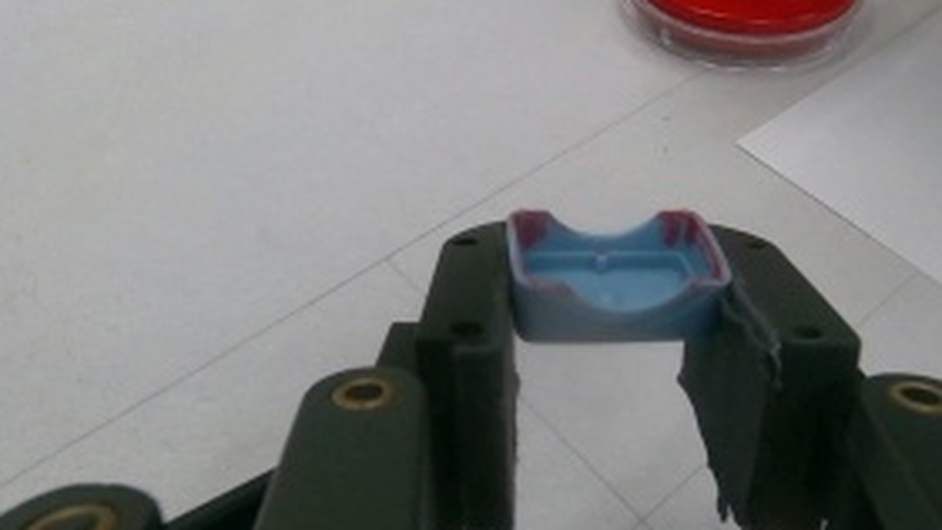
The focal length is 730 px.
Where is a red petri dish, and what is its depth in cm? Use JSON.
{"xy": [749, 8], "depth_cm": 22.5}
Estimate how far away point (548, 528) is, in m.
0.145
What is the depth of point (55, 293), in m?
0.178
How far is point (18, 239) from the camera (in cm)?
18.8
